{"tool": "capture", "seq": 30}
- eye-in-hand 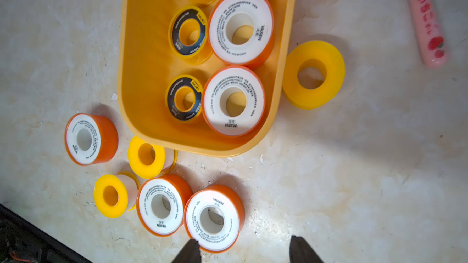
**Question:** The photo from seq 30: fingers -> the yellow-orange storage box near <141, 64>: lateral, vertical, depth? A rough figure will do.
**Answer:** It needs 122 mm to the left, 78 mm up and 157 mm forward.

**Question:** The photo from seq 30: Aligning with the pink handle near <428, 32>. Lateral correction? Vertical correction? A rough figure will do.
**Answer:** 164 mm to the right and 105 mm up in the end effector's frame.

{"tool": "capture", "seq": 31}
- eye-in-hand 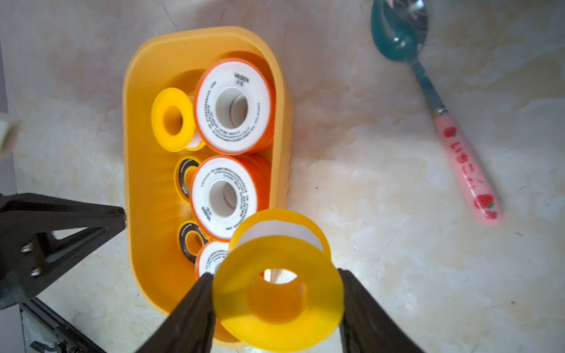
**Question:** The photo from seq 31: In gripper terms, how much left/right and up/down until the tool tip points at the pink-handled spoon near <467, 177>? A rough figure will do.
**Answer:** Go 138 mm to the right and 20 mm up.

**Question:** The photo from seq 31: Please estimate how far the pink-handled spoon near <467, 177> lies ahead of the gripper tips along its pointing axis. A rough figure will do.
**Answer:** 65 mm along the approach axis.

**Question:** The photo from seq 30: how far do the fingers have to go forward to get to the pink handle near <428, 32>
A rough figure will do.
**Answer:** Approximately 125 mm.

